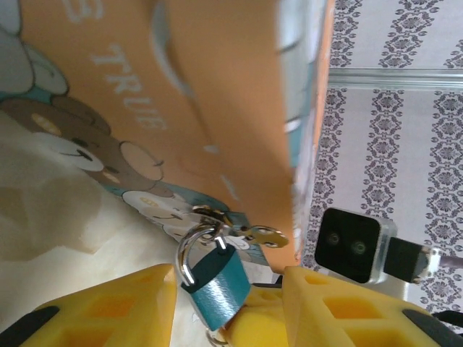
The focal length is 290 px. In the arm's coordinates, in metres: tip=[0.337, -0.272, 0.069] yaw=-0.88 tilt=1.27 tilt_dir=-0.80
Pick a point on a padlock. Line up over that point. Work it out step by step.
Padlock: at (218, 285)
Going straight down, the gripper lands at: (96, 248)
Offset right in the picture ~ 0.008 m
Offset up in the picture ~ -0.011 m
Picture right, in the arm's axes = (cos(yaw), sin(yaw)) = (cos(-0.88), sin(-0.88)) = (0.637, -0.771)
Picture up, in the arm's axes = (-sin(yaw), cos(yaw)) = (0.771, 0.637)
Move = offset right * picture right + offset up * picture up = 0.008 * (0.637, -0.771) + (-0.011) * (0.771, 0.637) = (-0.003, -0.013) m
New position = tip + move = (0.337, -0.272) + (-0.003, -0.013) = (0.334, -0.285) m
Length of the move = sqrt((-0.003)**2 + (-0.013)**2) = 0.013 m
Lined up to begin with (within 0.02 m)? 0.013 < 0.02, so yes
